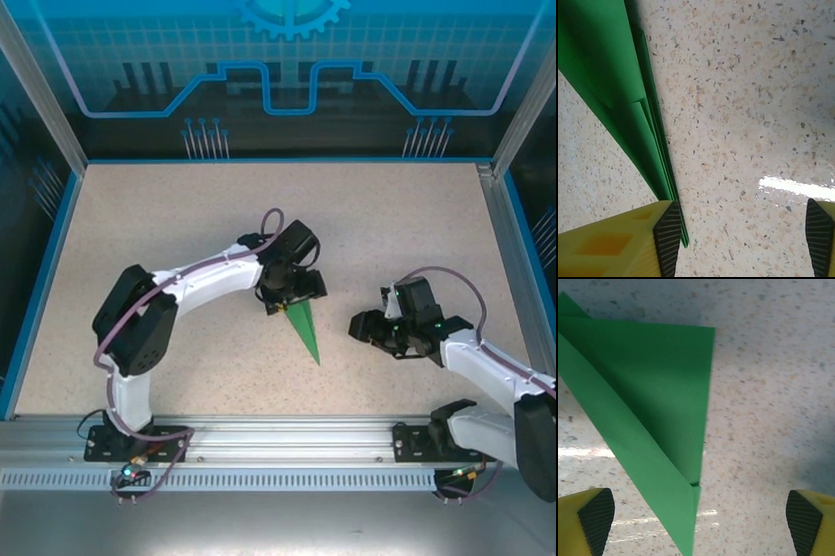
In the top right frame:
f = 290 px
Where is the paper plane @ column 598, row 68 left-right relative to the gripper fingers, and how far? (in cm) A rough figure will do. Should be 10 cm to the left.
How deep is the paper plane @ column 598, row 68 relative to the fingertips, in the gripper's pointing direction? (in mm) Close to 127 mm.
